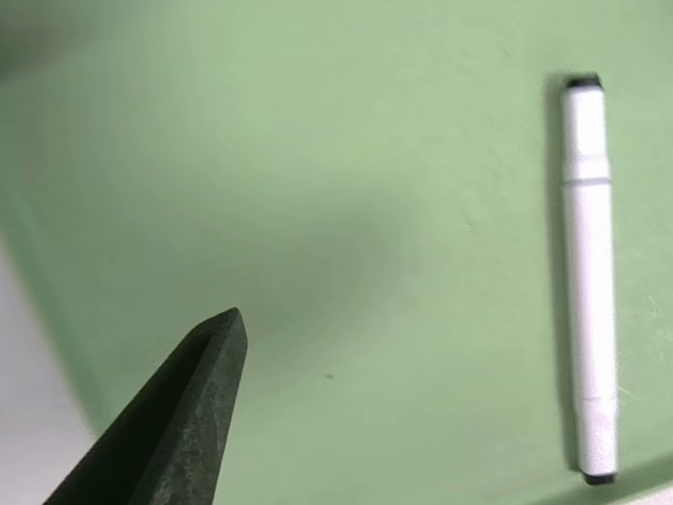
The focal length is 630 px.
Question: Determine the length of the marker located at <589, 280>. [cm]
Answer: close to 15.0 centimeters

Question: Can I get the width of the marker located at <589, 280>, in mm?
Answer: Close to 17 millimeters.

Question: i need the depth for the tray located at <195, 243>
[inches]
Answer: That's 9.1 inches.

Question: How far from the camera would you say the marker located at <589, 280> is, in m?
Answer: Around 0.227 meters.

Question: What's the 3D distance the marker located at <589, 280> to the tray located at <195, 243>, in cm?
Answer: It comes to 14.6 centimeters.

